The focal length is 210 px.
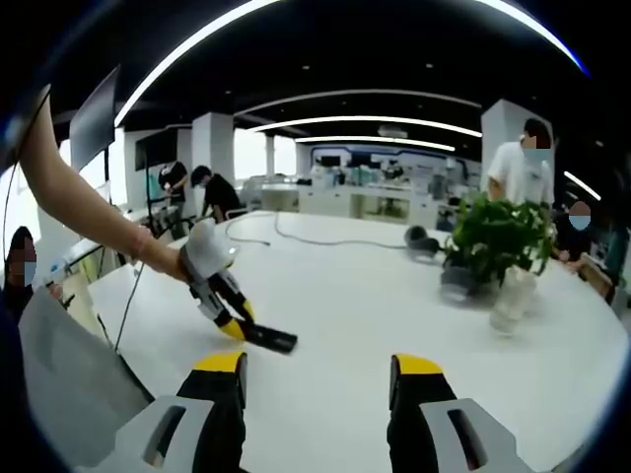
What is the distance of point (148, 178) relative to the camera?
133.8 centimetres

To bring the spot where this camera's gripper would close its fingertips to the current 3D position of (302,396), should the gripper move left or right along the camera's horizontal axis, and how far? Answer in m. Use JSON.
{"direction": "left", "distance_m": 0.030}

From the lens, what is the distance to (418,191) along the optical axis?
2.845 meters

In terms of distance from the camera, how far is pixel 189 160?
11.682 ft

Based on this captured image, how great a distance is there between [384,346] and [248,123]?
5617mm

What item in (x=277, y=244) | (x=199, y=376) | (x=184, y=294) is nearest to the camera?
(x=199, y=376)

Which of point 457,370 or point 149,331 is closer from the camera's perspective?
point 457,370

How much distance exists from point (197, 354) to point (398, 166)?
19.527 feet

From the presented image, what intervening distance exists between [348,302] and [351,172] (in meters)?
5.354

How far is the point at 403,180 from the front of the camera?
516.4 cm

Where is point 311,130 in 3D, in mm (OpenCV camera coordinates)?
(-137, -3440, 4988)

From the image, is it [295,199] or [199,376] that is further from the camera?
[295,199]

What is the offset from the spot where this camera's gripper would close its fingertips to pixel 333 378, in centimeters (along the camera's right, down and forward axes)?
(1.4, 12.5, 13.8)

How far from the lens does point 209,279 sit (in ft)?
1.070

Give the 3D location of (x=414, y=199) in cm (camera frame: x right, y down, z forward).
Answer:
(128.3, -73.2, 243.3)

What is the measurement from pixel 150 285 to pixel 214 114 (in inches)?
160.19

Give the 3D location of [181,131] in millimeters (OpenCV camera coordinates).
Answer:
(-2850, -2644, 3160)

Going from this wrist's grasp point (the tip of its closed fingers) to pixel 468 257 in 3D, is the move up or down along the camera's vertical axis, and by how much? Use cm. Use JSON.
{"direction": "up", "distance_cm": 5.0}

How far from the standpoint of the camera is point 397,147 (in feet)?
15.846

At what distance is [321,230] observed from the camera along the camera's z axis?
95.7 cm

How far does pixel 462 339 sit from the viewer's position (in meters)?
0.309

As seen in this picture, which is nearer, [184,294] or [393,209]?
[184,294]

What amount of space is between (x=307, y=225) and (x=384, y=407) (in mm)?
912

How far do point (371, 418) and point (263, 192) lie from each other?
3099 millimetres

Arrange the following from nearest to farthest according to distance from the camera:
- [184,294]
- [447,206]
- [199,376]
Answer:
[199,376]
[184,294]
[447,206]

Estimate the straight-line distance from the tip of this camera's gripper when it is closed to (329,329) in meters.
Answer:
0.254

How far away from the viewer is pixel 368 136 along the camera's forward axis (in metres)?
4.817
